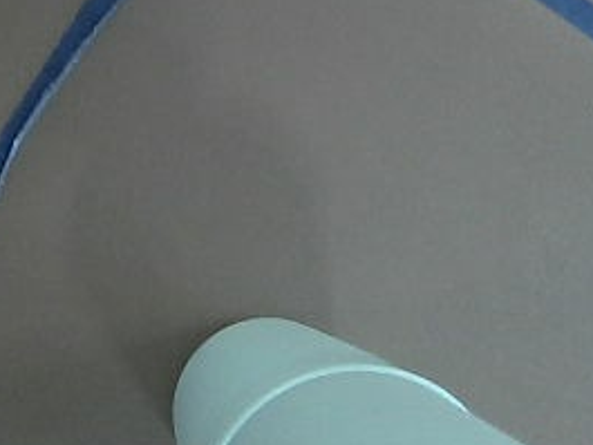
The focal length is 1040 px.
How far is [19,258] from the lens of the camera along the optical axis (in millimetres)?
307

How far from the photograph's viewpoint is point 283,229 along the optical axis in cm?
32.9

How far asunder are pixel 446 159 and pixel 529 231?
0.124 feet

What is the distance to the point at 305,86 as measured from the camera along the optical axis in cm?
32.3

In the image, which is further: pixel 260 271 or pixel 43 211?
pixel 260 271

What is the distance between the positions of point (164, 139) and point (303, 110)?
4.5 cm

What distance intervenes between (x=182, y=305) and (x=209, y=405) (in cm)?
5.5

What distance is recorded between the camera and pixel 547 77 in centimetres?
34.6

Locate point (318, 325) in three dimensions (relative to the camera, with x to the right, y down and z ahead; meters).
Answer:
(0.007, 0.033, 0.338)

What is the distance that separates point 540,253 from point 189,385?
0.413 ft

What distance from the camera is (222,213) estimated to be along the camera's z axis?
32.3cm

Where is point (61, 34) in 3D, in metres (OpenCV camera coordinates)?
(-0.069, -0.056, 0.300)

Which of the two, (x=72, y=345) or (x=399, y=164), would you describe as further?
(x=399, y=164)

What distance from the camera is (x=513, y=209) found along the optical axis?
0.35 m

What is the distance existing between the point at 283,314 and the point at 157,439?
2.19 inches

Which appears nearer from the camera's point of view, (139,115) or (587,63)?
(139,115)

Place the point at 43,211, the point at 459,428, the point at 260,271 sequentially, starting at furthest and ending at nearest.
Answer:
the point at 260,271, the point at 43,211, the point at 459,428

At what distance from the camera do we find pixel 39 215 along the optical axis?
30.7cm

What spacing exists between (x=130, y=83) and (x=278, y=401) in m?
0.11

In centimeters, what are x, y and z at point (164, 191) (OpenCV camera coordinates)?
(-4.0, -0.9, 31.6)

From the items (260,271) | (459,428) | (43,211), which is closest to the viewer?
(459,428)

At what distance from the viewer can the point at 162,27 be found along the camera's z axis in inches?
12.11

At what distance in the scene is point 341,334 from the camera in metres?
0.34
